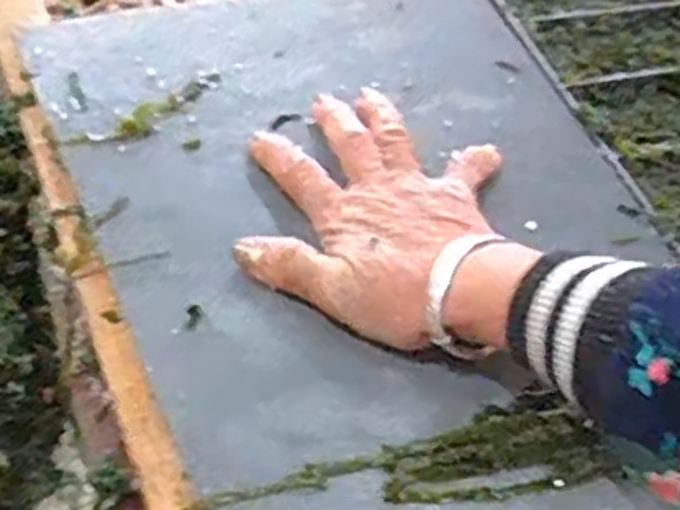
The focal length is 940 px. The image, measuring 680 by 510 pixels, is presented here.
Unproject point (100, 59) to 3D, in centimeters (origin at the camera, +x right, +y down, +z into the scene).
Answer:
(-13.0, -10.5, 52.4)

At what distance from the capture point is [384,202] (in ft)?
1.459

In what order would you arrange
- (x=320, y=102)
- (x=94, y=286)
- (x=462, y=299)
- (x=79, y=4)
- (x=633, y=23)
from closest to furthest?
(x=462, y=299) < (x=94, y=286) < (x=320, y=102) < (x=79, y=4) < (x=633, y=23)

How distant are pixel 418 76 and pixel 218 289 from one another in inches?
7.65

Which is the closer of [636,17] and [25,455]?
[25,455]

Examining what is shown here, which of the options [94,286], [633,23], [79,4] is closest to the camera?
[94,286]

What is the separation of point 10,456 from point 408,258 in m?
0.218

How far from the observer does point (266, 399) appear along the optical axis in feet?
1.311

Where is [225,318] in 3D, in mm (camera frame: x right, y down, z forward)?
(-51, 29, 422)

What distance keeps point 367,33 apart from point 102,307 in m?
0.243

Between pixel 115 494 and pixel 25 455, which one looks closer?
pixel 115 494

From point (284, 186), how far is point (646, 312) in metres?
0.206

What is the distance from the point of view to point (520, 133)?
1.753 feet

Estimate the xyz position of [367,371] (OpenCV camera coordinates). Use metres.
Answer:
(0.012, 0.052, 0.415)

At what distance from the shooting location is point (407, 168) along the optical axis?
469mm

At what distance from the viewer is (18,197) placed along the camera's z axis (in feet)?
1.709

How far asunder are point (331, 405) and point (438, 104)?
0.211 m

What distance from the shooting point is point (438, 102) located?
0.540m

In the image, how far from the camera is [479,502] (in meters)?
0.383

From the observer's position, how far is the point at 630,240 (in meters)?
0.495

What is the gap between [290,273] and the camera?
42.5cm

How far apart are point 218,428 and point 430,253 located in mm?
121

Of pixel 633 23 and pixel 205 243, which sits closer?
pixel 205 243
